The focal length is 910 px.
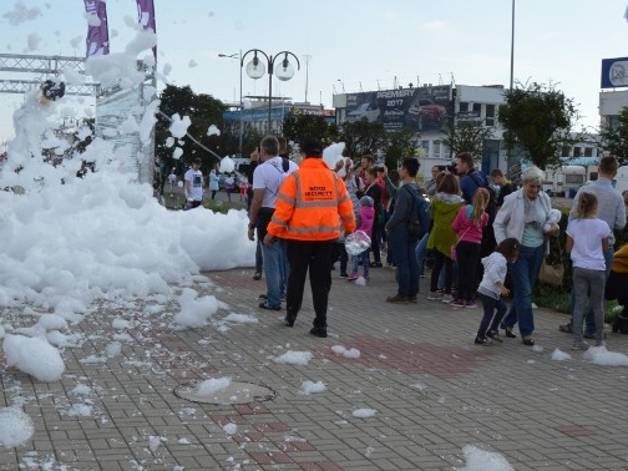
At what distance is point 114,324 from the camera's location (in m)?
8.99

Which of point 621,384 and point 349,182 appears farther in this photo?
point 349,182

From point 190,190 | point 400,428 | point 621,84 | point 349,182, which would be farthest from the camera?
point 621,84

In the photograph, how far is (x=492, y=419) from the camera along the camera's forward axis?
256 inches

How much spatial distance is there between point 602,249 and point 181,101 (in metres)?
70.8

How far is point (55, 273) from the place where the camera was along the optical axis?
428 inches

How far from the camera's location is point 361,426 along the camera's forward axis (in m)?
6.08

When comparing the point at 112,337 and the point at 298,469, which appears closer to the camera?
the point at 298,469

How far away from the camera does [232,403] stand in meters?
6.44

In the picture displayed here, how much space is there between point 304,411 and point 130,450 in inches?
56.6

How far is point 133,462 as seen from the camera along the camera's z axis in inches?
201

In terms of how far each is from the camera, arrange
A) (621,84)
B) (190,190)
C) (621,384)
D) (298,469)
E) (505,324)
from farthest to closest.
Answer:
(621,84) > (190,190) > (505,324) > (621,384) > (298,469)

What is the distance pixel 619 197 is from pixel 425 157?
2779 inches

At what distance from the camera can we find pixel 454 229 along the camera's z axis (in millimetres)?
11450

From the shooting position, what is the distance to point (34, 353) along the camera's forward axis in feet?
22.1

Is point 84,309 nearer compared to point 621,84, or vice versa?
point 84,309

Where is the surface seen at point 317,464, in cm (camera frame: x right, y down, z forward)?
(1, 130, 528)

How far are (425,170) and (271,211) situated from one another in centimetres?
6544

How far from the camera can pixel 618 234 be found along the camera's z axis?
12064mm

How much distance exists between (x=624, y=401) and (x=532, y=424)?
1213 mm

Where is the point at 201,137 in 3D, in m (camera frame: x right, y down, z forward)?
(-5.78, -5.01, 46.30)

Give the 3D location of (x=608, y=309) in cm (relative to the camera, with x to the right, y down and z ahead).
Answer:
(375, 94, 1209)

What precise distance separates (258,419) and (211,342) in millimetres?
2565
